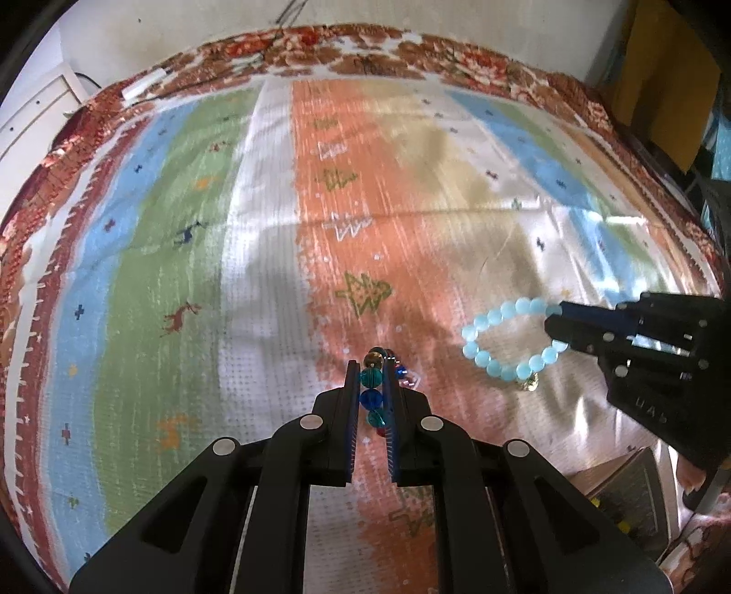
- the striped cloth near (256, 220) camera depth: 8.9in
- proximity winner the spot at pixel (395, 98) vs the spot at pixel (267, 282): The spot at pixel (267, 282)
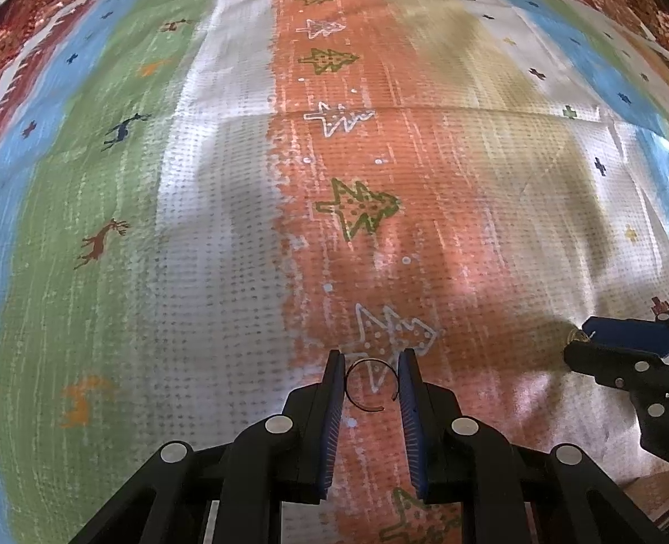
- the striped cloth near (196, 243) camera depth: 6.2in
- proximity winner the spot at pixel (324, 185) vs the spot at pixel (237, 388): The spot at pixel (237, 388)
